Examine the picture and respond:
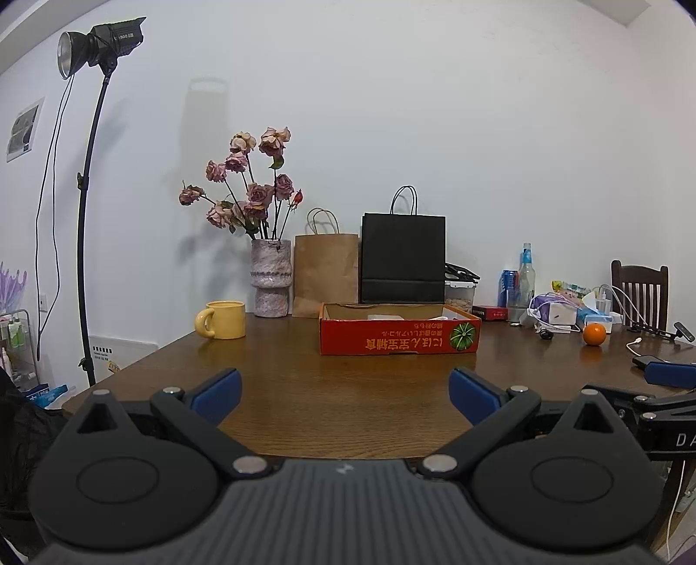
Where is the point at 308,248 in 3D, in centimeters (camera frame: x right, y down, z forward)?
(-12.3, -13.2, 103.3)

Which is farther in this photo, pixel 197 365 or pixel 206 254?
pixel 206 254

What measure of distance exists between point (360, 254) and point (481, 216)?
46.0 cm

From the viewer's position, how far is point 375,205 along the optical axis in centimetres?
105.7

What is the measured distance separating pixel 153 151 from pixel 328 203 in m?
0.76

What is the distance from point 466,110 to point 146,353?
1561 mm

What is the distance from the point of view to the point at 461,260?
1071 millimetres

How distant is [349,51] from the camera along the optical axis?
100.0 centimetres

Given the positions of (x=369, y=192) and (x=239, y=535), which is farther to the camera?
(x=369, y=192)

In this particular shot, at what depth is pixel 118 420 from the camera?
0.07 metres

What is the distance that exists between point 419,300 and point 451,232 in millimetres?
282

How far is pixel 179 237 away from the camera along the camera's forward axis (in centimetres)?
107.8

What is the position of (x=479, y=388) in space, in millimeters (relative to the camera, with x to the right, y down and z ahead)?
(51, 38, 113)

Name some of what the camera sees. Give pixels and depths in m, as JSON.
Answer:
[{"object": "red cardboard box", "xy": [399, 335], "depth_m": 0.618}]

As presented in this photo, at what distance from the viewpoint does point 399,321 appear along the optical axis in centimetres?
61.5

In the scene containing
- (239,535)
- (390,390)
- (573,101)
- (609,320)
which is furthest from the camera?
(573,101)

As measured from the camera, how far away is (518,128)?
1.01 meters

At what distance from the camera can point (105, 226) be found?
1.07 meters
